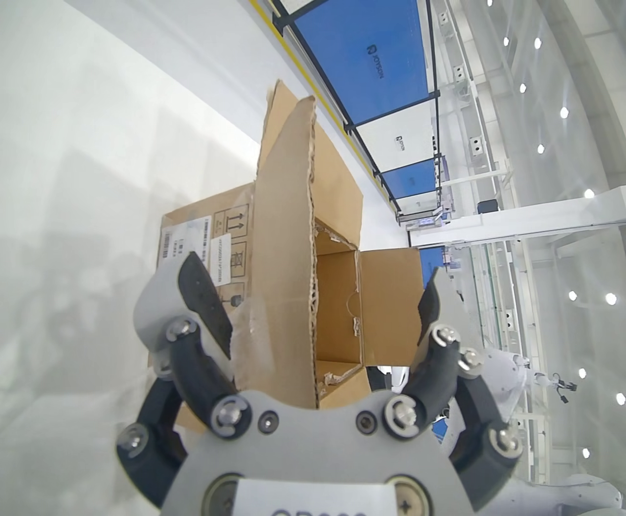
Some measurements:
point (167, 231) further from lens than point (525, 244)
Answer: no
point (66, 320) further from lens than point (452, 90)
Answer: no
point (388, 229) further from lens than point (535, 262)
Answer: no
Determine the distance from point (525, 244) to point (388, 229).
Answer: It comes to 15.1 feet.
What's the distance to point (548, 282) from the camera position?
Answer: It's about 19.6 feet away.
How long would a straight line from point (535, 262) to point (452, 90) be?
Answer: Just about 16.7 feet.
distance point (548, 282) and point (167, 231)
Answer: Roughly 28.1 feet.
